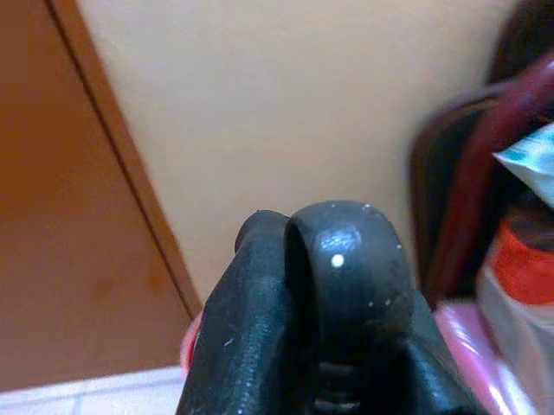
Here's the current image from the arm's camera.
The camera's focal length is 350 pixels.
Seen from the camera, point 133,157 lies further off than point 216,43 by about 4.2 in.
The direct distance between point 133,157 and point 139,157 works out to 0.4 in.
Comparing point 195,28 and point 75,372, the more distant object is point 75,372.
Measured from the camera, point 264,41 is 18.7 in away.
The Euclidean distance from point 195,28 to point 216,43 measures 1.3 in.
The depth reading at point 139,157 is 23.0 in.
